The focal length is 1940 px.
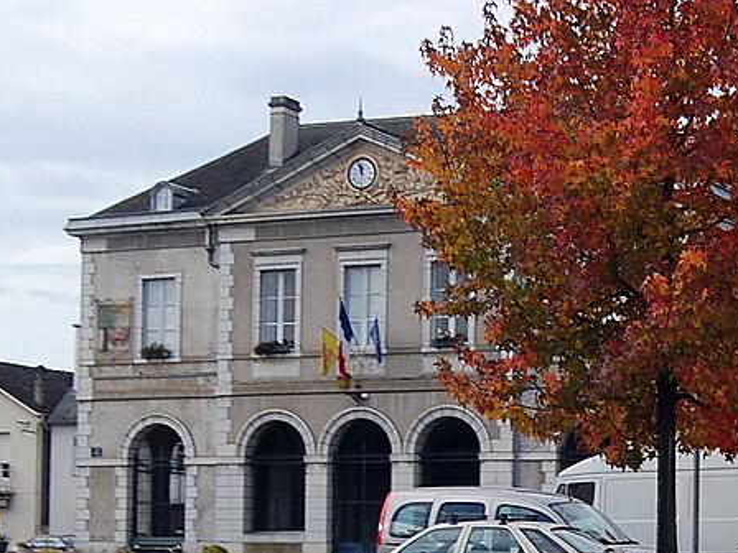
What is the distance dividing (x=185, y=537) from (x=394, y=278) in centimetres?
910

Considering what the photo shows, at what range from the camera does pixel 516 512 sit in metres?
28.2

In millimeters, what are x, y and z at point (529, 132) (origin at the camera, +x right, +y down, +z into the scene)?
(1771, -1589, 21331)

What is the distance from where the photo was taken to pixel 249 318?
2046 inches

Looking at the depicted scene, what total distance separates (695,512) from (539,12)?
6295 millimetres

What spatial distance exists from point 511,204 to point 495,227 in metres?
0.40

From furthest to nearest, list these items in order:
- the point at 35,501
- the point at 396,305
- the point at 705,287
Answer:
1. the point at 35,501
2. the point at 396,305
3. the point at 705,287

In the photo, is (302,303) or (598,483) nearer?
(598,483)

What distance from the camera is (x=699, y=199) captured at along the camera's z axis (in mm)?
21625

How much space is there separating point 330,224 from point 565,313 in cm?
2921

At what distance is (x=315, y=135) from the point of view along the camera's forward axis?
5886 cm

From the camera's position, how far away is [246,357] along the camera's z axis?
2036 inches

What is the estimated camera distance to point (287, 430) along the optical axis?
52267mm

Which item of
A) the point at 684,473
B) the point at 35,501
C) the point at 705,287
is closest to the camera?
the point at 705,287

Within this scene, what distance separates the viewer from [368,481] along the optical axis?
5065 cm

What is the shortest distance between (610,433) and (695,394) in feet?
3.88

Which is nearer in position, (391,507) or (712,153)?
(712,153)

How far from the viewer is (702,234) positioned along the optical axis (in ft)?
71.0

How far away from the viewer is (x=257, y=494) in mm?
52215

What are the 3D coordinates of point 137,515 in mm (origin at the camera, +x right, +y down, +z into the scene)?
(-6341, 6571, 53261)

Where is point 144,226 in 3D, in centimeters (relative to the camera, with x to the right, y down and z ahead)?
(-618, -138, 5348)

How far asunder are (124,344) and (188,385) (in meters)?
2.41

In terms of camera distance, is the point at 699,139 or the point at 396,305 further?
the point at 396,305
